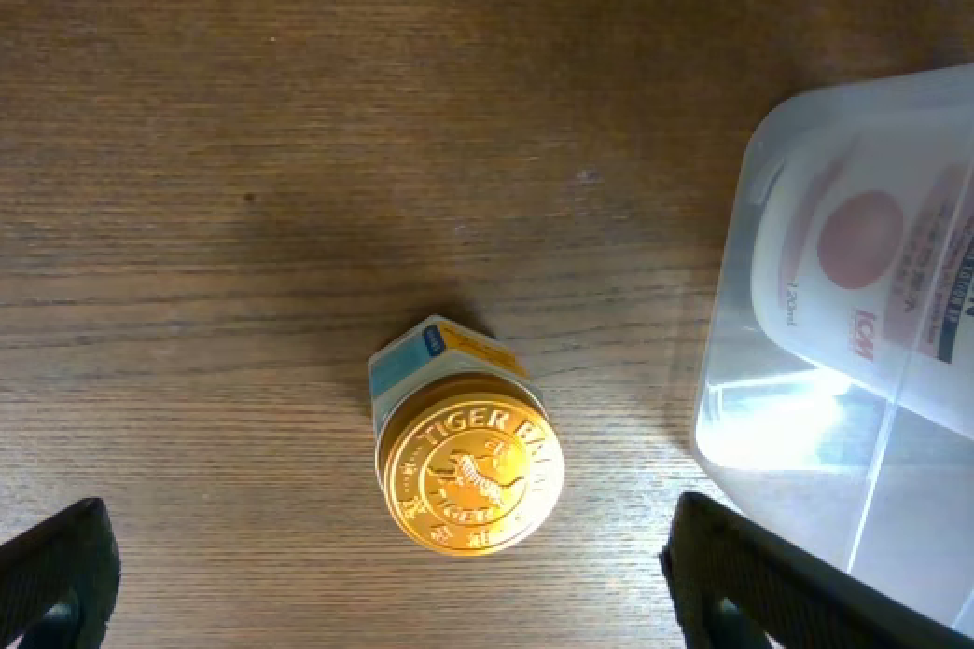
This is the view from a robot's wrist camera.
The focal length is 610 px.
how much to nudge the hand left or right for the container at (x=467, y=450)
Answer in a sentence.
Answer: Centering the tool tip on the container at (x=467, y=450) calls for a sideways translation of 0.6 in to the right.
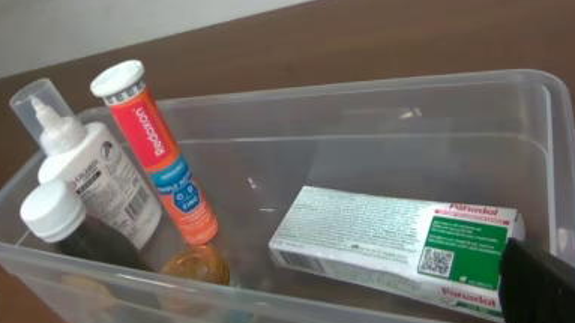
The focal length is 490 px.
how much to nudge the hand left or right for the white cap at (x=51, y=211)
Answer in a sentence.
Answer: Centering the tool tip on the white cap at (x=51, y=211) calls for a sideways translation of 3.6 in to the left.
